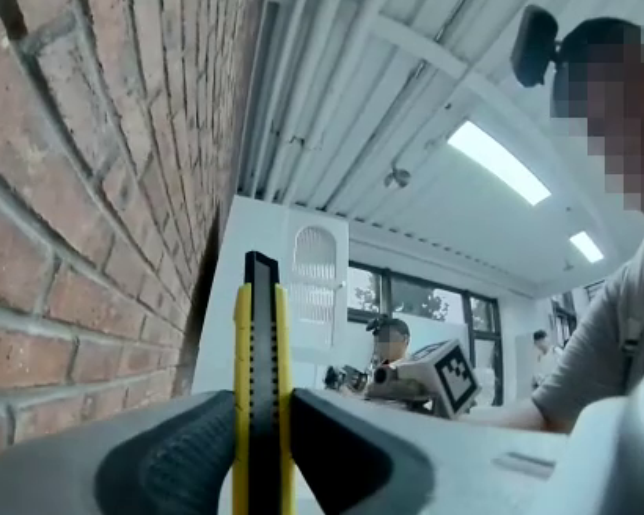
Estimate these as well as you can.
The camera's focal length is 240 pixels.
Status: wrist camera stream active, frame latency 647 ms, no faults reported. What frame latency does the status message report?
647 ms.
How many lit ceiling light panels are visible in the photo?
Two light panels.
How far are the upright yellow-and-black utility knife at pixel <261, 385> and pixel <374, 269> from each other?
311.3 centimeters
Let me know the depth of pixel <275, 421>.
9.0 centimeters
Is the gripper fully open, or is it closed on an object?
Closed on an object.
Is pixel <303, 195> or pixel <233, 278> the nearer one?
Pixel <233, 278>
How far away does the upright yellow-and-black utility knife at pixel <261, 385> sit from the point where this was shot?
9.5 centimeters
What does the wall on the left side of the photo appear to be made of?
The wall appears to be made of bricks joined with mortar.
